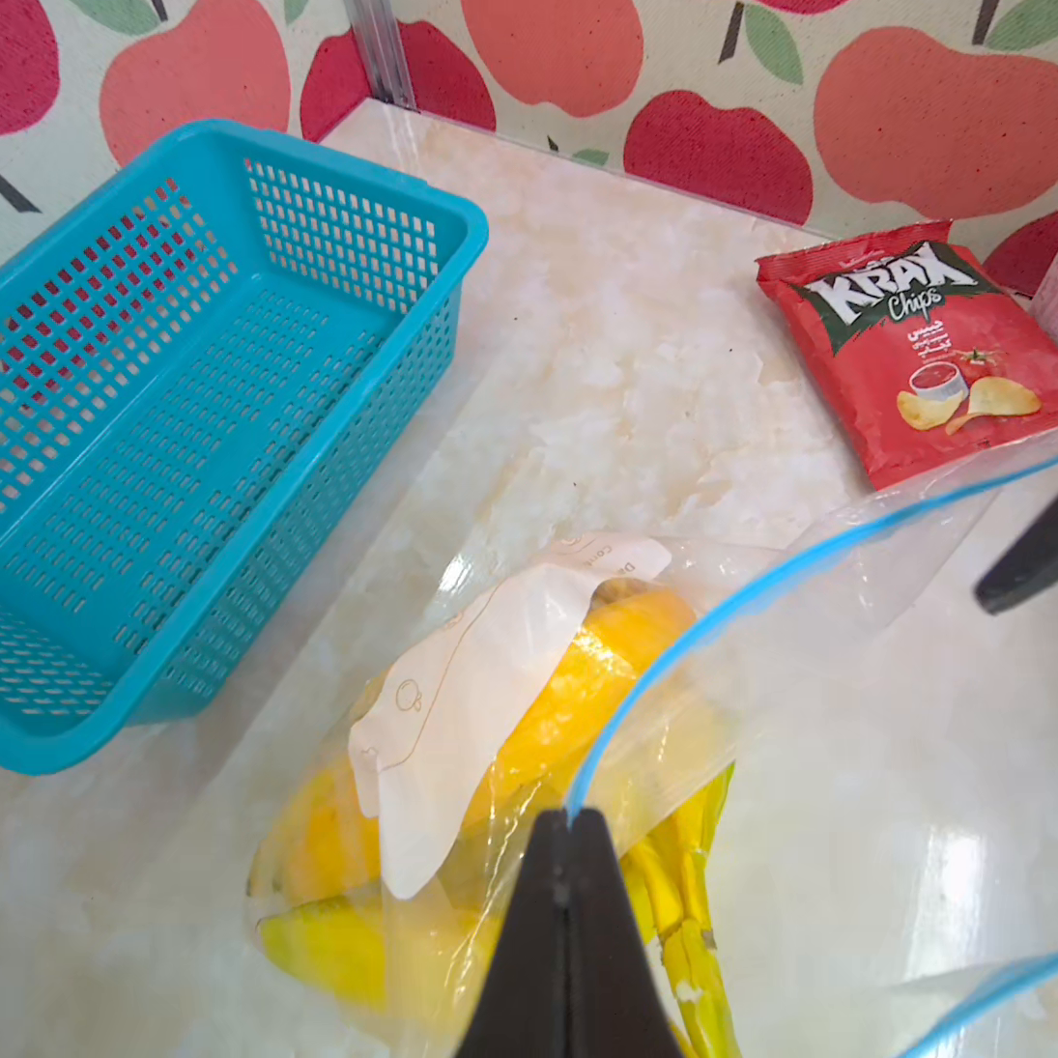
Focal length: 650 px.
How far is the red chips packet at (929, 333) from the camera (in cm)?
44.7
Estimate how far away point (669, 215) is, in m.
0.56
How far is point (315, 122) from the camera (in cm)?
65.9
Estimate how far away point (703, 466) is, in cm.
43.3
